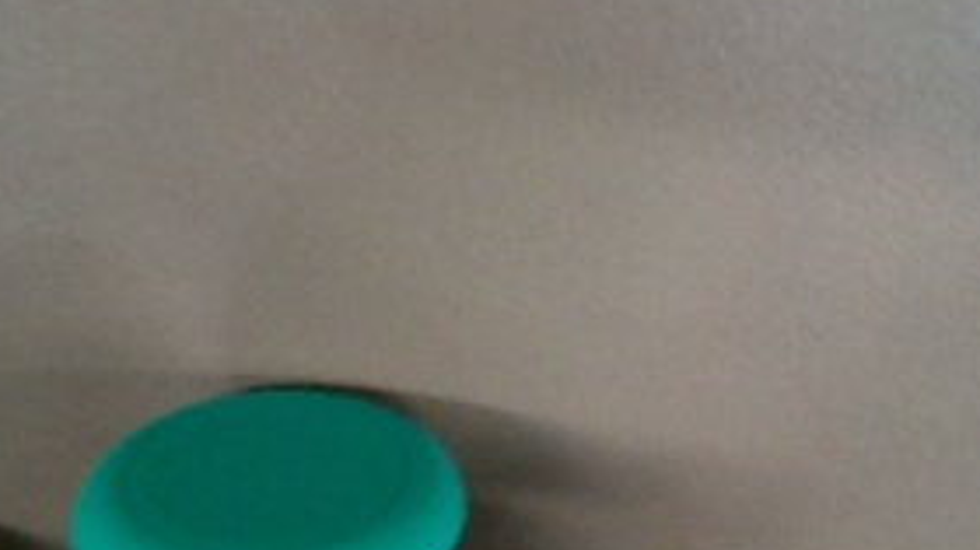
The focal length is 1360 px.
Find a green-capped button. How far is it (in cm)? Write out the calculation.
Pixel: (257, 520)
Edges: (75, 516), (463, 516)
Span in the image = 463 − 75 = 388 px
Actual span ≈ 3.9 cm
Distance from the camera = focal length × actual span / span in the image = 1360 × 3.9 / 388 = 13.7 cm
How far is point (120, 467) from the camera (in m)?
0.139
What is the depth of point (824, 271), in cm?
14.5
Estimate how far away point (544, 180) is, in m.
0.143
